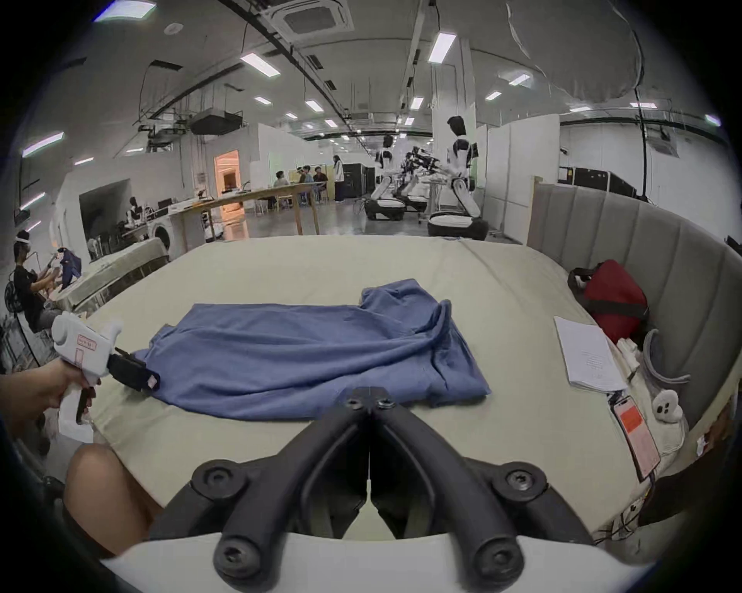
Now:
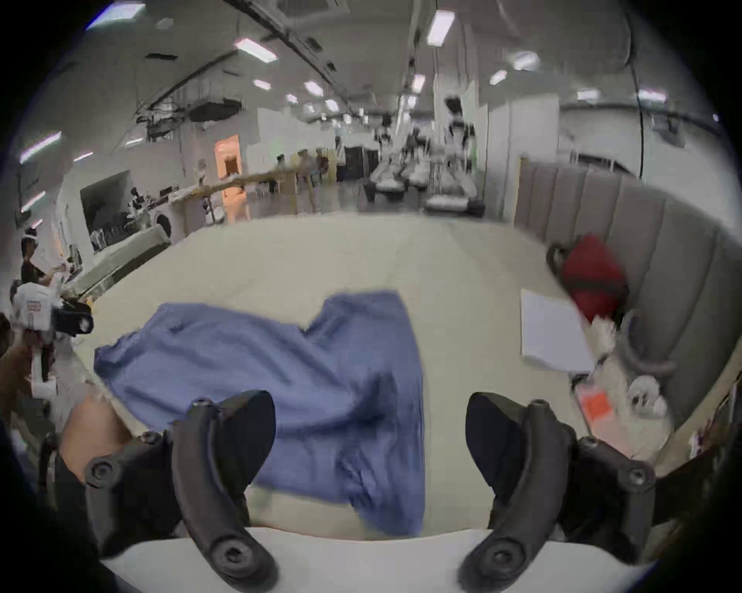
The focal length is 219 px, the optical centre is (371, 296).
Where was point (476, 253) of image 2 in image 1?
[504, 279]
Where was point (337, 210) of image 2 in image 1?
[335, 228]
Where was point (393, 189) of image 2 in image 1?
[393, 208]
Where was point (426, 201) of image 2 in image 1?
[428, 220]
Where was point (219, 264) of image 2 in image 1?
[230, 286]
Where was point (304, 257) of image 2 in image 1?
[330, 283]
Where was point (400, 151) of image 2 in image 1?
[400, 170]
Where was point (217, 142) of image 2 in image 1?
[217, 156]
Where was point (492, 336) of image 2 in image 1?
[542, 365]
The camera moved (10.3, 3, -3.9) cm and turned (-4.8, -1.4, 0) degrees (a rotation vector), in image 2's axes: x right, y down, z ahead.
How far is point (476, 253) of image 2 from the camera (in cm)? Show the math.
Match in image 1: (504, 279)
Lens distortion: too large to triangulate
Depth ≈ 62.7 cm
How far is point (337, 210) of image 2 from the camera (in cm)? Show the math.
Match in image 1: (335, 228)
Lens distortion: small
With the camera's turn undone = (335, 228) rotated by (4.8, 1.4, 0) degrees = (339, 208)
Shift in x = 339 − 337 = 2 px, too small to triangulate
Depth ≈ 348.4 cm
